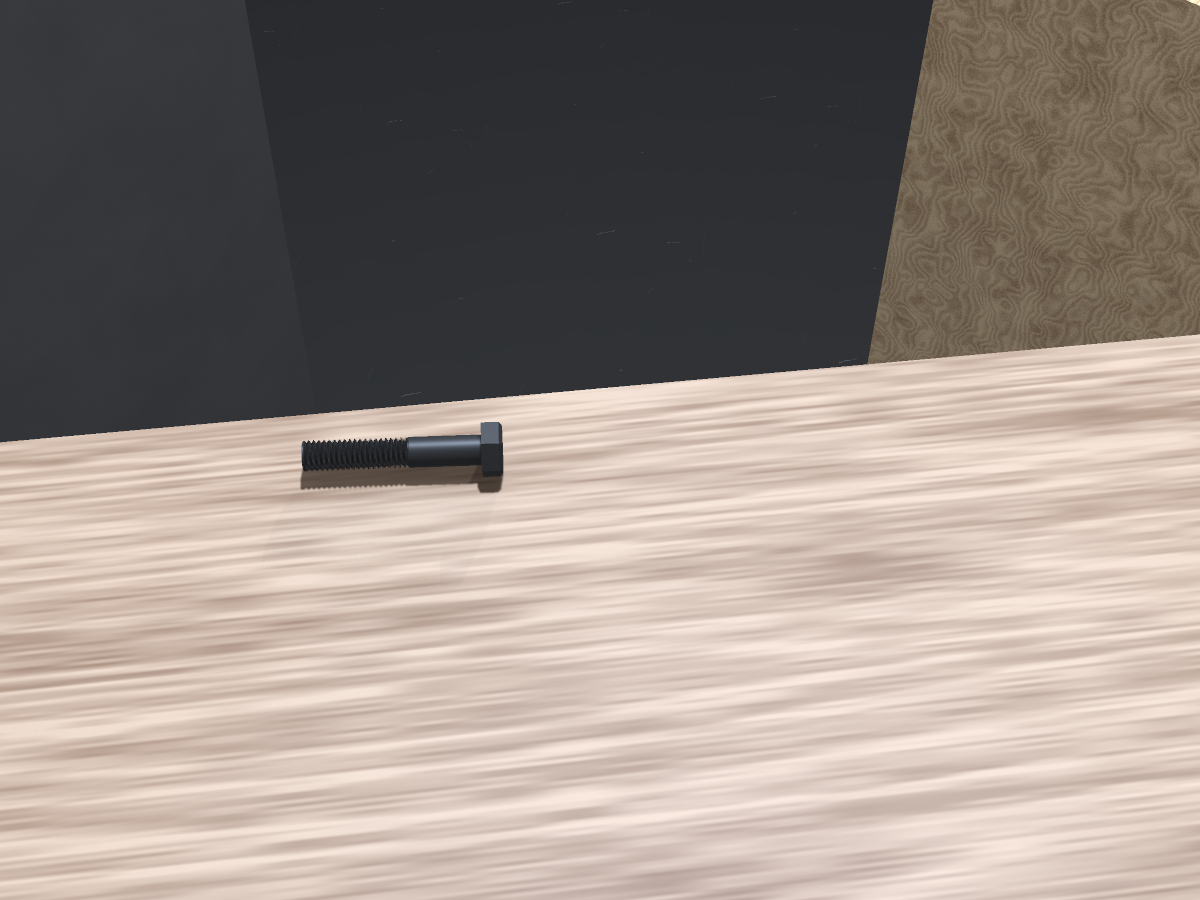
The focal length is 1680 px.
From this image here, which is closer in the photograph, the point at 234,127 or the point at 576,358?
the point at 234,127

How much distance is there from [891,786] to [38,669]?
0.397ft

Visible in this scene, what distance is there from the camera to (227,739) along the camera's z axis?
0.232m

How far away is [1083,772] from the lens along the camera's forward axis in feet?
0.752

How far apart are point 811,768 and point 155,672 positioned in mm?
94

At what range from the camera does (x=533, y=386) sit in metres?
2.121

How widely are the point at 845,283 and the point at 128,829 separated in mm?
2087

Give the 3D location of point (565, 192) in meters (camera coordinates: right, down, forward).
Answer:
(-0.049, -0.365, 2.375)

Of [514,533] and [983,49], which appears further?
[983,49]

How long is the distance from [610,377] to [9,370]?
1312mm

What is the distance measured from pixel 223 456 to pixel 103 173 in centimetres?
62.8

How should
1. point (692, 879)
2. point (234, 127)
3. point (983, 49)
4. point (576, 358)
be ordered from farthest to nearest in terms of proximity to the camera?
point (576, 358) > point (234, 127) > point (983, 49) > point (692, 879)

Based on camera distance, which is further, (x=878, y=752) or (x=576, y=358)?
(x=576, y=358)

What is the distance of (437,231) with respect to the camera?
2.317 meters

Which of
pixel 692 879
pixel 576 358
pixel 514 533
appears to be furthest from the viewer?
pixel 576 358

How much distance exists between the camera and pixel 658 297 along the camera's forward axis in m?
2.232

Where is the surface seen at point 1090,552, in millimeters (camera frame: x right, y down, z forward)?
(75, 16, 255)

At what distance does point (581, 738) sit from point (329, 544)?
51mm

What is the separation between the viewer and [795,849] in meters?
0.221

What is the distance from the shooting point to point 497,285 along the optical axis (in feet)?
7.367

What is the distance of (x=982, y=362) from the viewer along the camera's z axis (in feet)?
0.923

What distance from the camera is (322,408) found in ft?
6.867

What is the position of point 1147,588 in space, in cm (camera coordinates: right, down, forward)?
(8.2, 2.1, 25.0)
